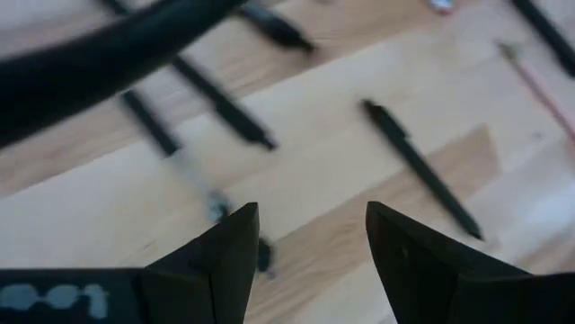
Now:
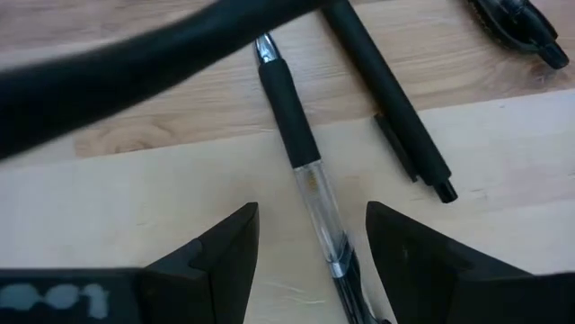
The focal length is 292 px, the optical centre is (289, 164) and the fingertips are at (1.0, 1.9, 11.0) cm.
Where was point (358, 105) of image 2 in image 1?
[200, 105]
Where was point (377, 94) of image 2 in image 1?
[211, 94]
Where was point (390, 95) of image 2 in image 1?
[220, 93]
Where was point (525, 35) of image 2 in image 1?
[287, 38]
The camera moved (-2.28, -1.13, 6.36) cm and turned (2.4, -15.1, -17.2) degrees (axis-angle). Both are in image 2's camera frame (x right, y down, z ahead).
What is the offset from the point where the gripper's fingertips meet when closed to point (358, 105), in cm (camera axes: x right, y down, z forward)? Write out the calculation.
Match in image 1: (200, 105)
Lens distortion: small
With the camera's turn undone = (200, 105) rotated by (-2.4, 15.1, 17.2) degrees = (297, 108)
Shift in x = 297 - 358 = -61 px
Pixels from centre = 297 - 289 = 8 px
Depth = (focal length × move right - pixels from centre × move ahead) / shift = (292 × (-2.28) - 8 × 6.36) / (-61) = (-665.76 - 50.88) / (-61) = -716.64 / (-61) = 11.7 cm
Right of the camera = (x - centre x) × depth / focal length = (358 - 289) × 11.7 / 292 = 2.8 cm
Down from the camera = (y - centre y) × depth / focal length = (105 - 164) × 11.7 / 292 = -2.4 cm
From the fingertips = (right, down, depth) - fingertips = (2.8, -2.4, 11.7) - (1.0, 1.9, 11.0) = (1.8, -4.3, 0.7) cm
Would the fingertips close on that exact spot? no
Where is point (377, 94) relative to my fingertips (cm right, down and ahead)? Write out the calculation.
Match in image 1: (211, 94)
Lens distortion: small
With the camera's turn undone = (211, 94) rotated by (-2.4, 15.1, 17.2) degrees = (310, 100)
Shift in x = 310 - 377 = -67 px
Pixels from centre = 310 - 289 = 21 px
Depth = (focal length × move right - pixels from centre × move ahead) / shift = (292 × (-2.28) - 21 × 6.36) / (-67) = (-665.76 - 133.56) / (-67) = -799.32 / (-67) = 11.9 cm
Right of the camera = (x - centre x) × depth / focal length = (377 - 289) × 11.9 / 292 = 3.6 cm
Down from the camera = (y - centre y) × depth / focal length = (94 - 164) × 11.9 / 292 = -2.9 cm
From the fingertips = (right, down, depth) - fingertips = (3.6, -2.9, 11.9) - (1.0, 1.9, 11.0) = (2.6, -4.8, 0.9) cm
Would the fingertips close on that exact spot? no
